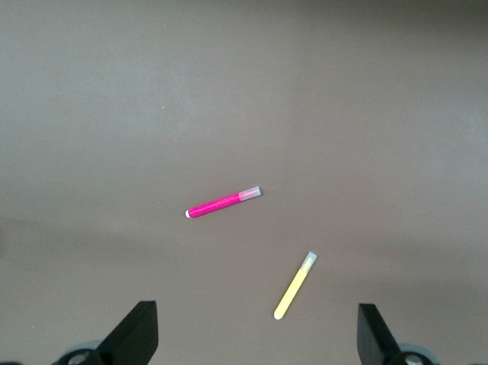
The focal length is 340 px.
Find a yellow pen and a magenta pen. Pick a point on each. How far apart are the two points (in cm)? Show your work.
Yellow pen: pixel (294, 285), depth: about 58.5 cm
Magenta pen: pixel (223, 203), depth: about 57.8 cm
Gap across the image: about 18.6 cm
Depth gap = 58.5 - 57.8 = 0.7 cm
Straight-line distance = sqrt(gap across the image^2 + depth gap^2) = sqrt(18.6^2 + 0.7^2) = 18.6 cm
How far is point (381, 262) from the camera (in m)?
0.578
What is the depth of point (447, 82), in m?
0.548
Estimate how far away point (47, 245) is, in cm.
60.2
